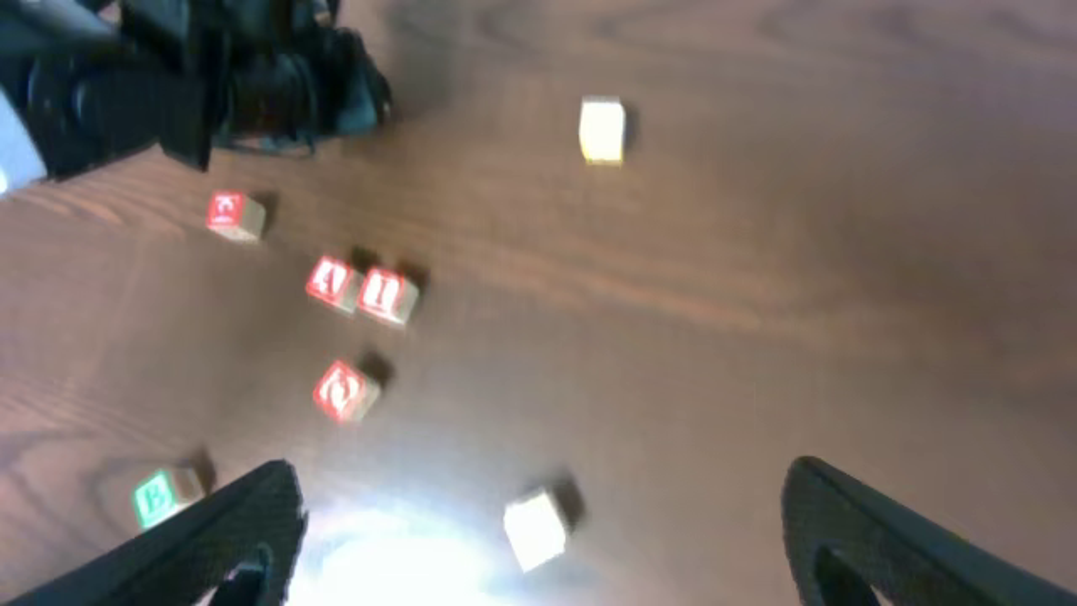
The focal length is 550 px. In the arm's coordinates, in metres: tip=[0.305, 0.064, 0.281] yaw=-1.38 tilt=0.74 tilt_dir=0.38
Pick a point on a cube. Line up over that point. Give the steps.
Cube: at (238, 212)
Spot straight below the gripper: (607, 475)
Error right in the picture ≈ -0.292 m
Error up in the picture ≈ 0.201 m
Picture right, in the arm's axes = (cos(yaw), sin(yaw)) = (cos(-1.38), sin(-1.38)) = (0.190, -0.982)
Picture up, in the arm's axes = (-sin(yaw), cos(yaw)) = (0.982, 0.190)
Move = error right · picture right + error up · picture up = -0.292 · (0.190, -0.982) + 0.201 · (0.982, 0.190) = (0.142, 0.325) m
Goal = tip + move = (0.305, 0.064) + (0.142, 0.325) = (0.447, 0.389) m
Length of the move = √(0.142² + 0.325²) = 0.355 m
Lined up already (within 0.02 m)? 0.355 ≥ 0.02, so no
